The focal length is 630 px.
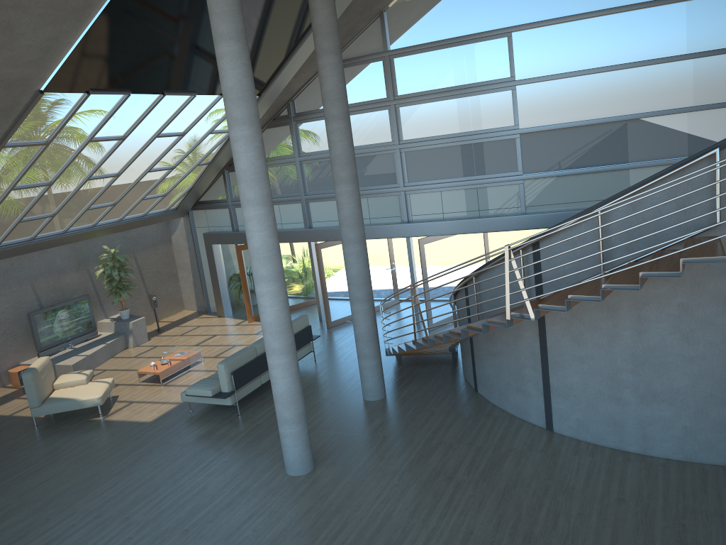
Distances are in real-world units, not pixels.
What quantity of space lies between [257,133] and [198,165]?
7.49 meters

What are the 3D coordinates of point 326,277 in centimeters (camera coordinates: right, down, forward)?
(-83, 12, 1427)

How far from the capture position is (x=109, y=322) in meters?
15.3

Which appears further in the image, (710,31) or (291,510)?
(710,31)

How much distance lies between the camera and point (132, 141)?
37.0ft

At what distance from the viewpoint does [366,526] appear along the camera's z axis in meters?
6.78

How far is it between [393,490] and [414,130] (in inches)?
306

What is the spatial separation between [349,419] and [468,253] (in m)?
5.74

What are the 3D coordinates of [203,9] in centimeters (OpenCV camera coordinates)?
(-223, -367, 878)

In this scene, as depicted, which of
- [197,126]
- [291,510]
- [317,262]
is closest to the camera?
[291,510]

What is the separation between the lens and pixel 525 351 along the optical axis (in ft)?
27.5

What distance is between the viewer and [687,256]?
5.67m

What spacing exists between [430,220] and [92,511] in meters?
8.18

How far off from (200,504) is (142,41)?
616 cm

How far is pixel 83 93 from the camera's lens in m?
8.95

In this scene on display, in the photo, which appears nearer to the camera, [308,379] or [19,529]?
[19,529]

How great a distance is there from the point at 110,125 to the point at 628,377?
338 inches

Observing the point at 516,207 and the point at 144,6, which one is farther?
the point at 516,207

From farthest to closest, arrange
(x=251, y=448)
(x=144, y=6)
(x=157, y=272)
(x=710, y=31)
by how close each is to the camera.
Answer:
(x=157, y=272), (x=710, y=31), (x=251, y=448), (x=144, y=6)

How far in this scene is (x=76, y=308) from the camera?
570 inches

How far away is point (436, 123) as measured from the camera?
12651 mm

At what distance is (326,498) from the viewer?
742 centimetres

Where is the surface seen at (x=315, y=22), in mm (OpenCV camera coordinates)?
(-681, -3558, 8951)
